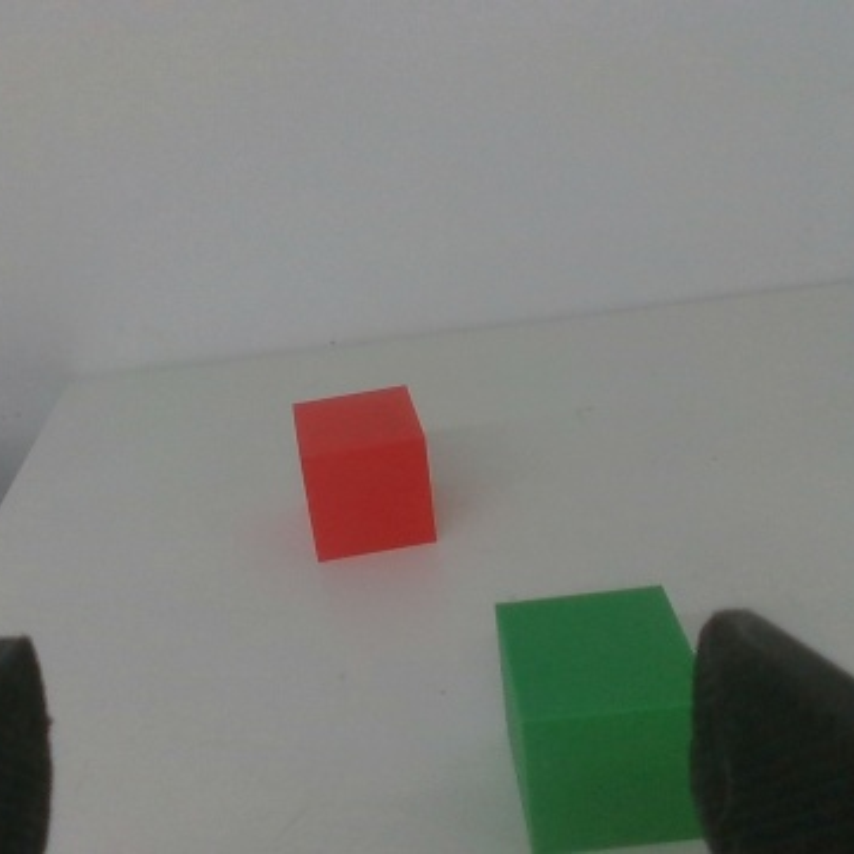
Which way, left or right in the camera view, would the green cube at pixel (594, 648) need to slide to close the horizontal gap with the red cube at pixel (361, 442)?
Left
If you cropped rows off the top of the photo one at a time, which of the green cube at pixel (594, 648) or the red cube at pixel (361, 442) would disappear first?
The red cube
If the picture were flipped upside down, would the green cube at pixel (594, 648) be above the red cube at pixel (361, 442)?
Yes
